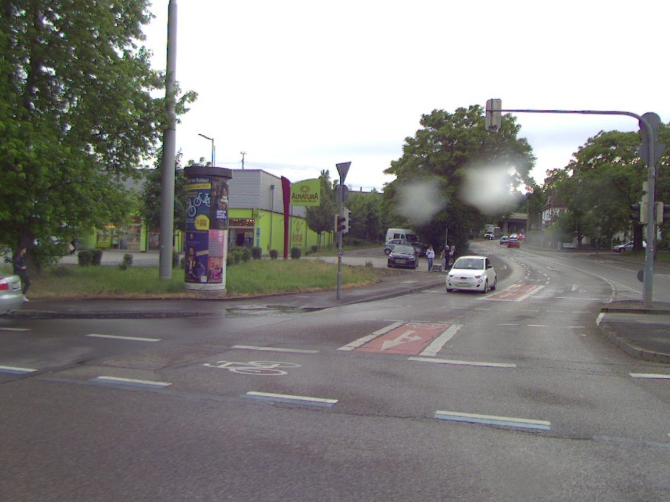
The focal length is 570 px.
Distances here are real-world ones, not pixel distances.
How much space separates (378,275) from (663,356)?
18380 mm

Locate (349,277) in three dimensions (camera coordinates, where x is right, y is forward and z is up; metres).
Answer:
(0.62, 24.67, -1.09)

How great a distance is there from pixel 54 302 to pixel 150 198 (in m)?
17.3

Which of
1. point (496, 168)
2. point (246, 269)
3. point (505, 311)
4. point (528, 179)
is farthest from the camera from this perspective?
point (496, 168)

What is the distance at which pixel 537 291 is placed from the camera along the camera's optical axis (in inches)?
923

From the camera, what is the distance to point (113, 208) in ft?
67.3

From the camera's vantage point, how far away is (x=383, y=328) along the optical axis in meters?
11.4

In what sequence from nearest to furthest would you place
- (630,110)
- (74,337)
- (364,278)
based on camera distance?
(74,337) < (630,110) < (364,278)

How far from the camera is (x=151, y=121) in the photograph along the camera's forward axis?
21364 millimetres

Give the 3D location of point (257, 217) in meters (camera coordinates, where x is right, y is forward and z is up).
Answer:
(-7.19, 52.35, 2.99)

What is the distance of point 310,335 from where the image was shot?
33.0 feet

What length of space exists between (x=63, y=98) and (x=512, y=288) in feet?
61.1

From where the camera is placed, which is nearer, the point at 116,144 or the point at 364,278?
the point at 116,144

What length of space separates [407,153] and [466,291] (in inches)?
1182

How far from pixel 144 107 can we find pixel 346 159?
7914 mm

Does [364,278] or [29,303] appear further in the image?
[364,278]

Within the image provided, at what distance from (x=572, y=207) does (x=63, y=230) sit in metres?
59.4

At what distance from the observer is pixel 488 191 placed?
53236 mm

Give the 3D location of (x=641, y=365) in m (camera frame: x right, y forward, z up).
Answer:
(4.15, 7.97, -1.50)

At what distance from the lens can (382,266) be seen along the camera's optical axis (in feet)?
109

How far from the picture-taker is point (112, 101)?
17489 mm

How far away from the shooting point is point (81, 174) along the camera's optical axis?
18.4m
